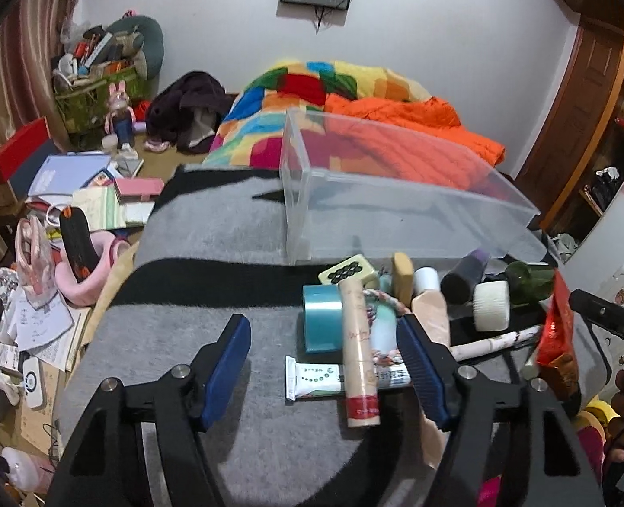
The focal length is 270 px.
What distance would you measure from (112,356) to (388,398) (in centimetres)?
16.2

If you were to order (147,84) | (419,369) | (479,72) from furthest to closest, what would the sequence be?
(479,72)
(147,84)
(419,369)

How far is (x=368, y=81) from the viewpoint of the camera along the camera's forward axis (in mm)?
772

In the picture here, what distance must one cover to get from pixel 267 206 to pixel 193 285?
9.9 cm

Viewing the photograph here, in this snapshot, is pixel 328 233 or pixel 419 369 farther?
pixel 328 233

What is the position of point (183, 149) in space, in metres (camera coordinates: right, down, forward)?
(-0.449, -0.358, 0.796)

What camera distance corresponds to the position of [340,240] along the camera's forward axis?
19.2cm

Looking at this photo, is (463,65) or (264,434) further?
(463,65)

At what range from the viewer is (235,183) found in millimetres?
266

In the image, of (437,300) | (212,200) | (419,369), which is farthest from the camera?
(212,200)

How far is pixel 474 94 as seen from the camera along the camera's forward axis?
144.0 cm

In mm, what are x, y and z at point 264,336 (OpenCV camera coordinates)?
(-28, 49, 149)

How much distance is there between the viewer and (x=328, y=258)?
203 mm

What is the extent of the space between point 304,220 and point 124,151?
36.21 inches

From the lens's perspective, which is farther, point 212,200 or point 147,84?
point 147,84

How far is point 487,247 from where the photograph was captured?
0.755 ft

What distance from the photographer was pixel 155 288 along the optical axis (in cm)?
15.4

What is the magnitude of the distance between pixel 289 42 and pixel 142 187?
1342 millimetres

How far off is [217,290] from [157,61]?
68.72 inches

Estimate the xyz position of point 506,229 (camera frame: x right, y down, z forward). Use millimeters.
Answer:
(194, -24, 213)

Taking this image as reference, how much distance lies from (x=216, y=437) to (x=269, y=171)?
27.1 centimetres

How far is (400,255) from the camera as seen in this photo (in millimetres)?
165

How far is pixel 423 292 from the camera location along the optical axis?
16.9 cm
